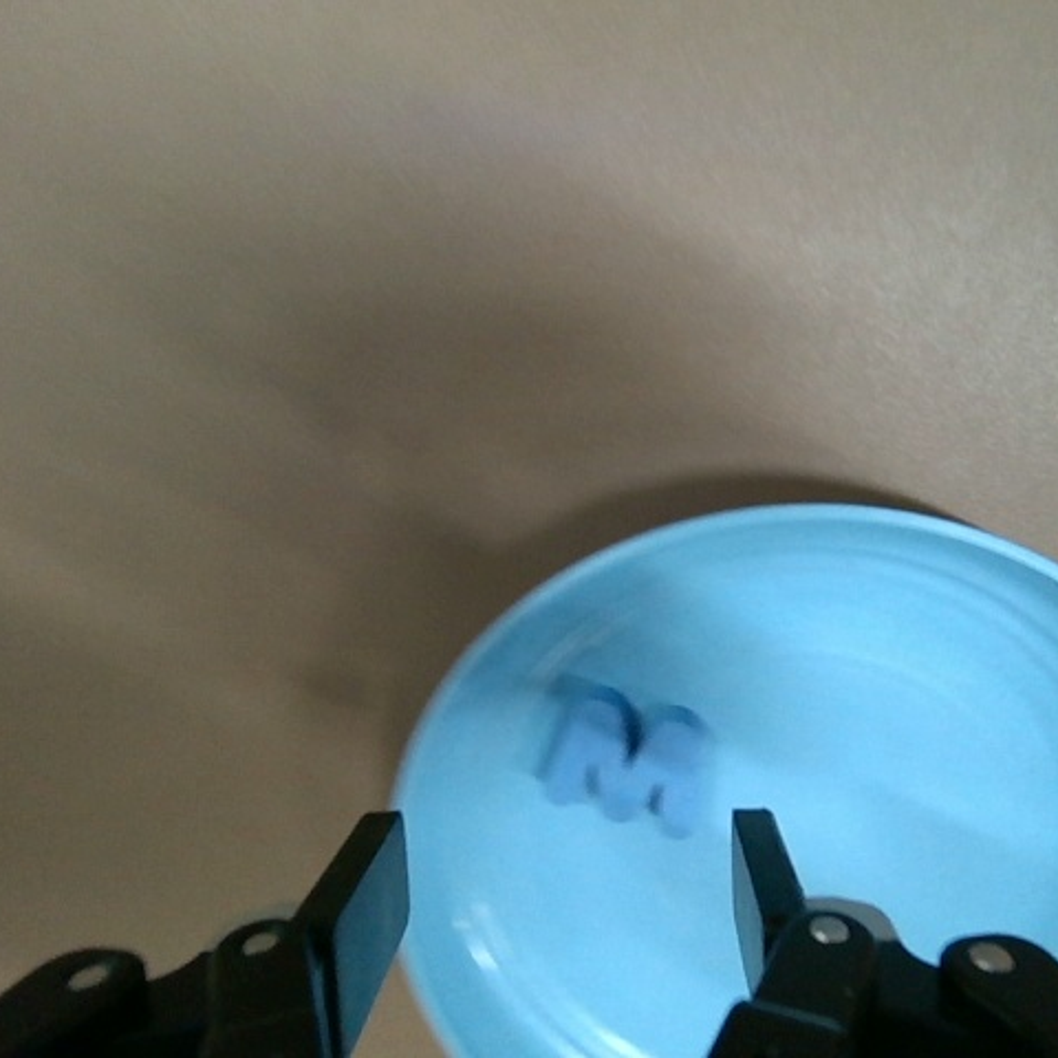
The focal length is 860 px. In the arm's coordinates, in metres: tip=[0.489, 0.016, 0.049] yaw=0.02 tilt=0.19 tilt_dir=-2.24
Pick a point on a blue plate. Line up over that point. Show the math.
Blue plate: at (979, 754)
Spot straight below the gripper: (599, 733)
Offset right in the picture ~ 0.090 m
Offset up in the picture ~ -0.005 m
Picture right, in the arm's axes = (cos(yaw), sin(yaw)) = (cos(0.02), sin(0.02)) = (1.000, 0.020)
Picture up, in the arm's axes = (-sin(yaw), cos(yaw)) = (-0.020, 1.000)
Move = offset right * picture right + offset up * picture up = 0.090 * (1.000, 0.020) + (-0.005) * (-0.020, 1.000) = (0.090, -0.003) m
New position = tip + move = (0.489, 0.016) + (0.090, -0.003) = (0.579, 0.013) m
Length of the move = sqrt(0.090**2 + (-0.003)**2) = 0.090 m
Lined up to begin with (within 0.02 m)? 0.090 >= 0.02, so no
